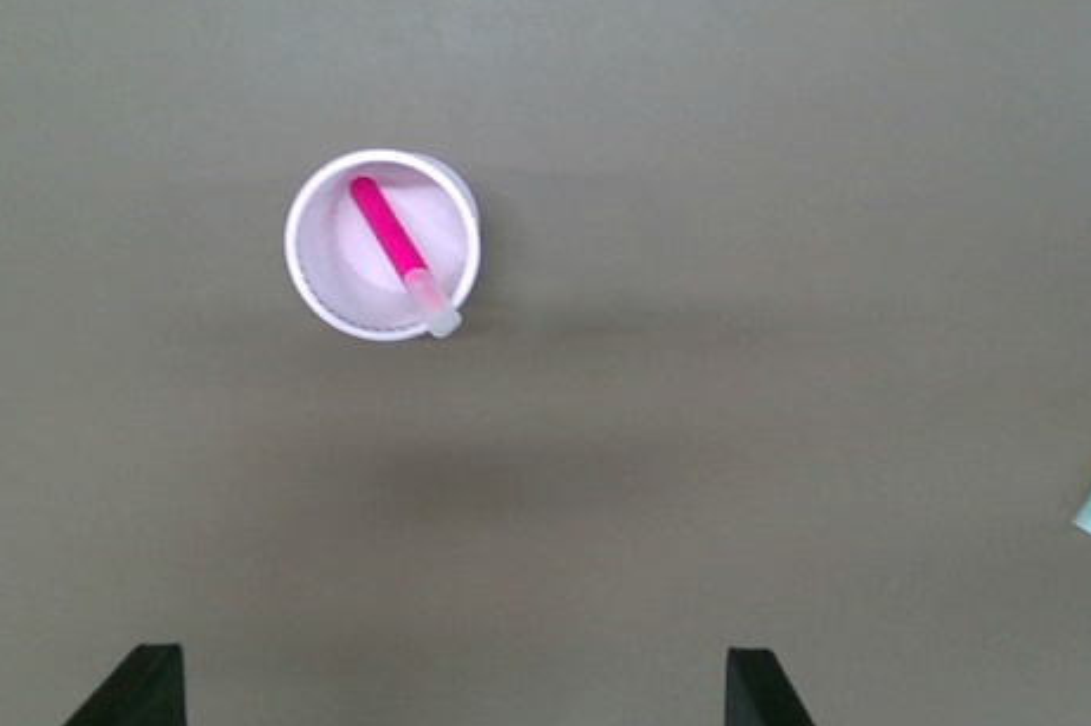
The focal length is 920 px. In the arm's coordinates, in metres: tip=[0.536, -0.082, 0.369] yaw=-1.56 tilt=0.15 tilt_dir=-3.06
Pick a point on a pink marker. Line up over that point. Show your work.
Pink marker: pixel (443, 318)
Going straight down, the gripper lands at: (491, 279)
Error right in the image ~ -0.021 m
Error up in the image ~ 0.002 m
Image right, in the arm's axes = (cos(yaw), sin(yaw)) = (cos(-1.56), sin(-1.56)) = (0.011, -1.000)
Image up, in the arm's axes = (-sin(yaw), cos(yaw)) = (1.000, 0.011)
Move = error right * image right + error up * image up = -0.021 * (0.011, -1.000) + 0.002 * (1.000, 0.011) = (0.002, 0.021) m
New position = tip + move = (0.536, -0.082) + (0.002, 0.021) = (0.538, -0.061) m
Length of the move = sqrt(0.002**2 + 0.021**2) = 0.021 m
Lined up to begin with (within 0.02 m)? 0.021 >= 0.02, so no
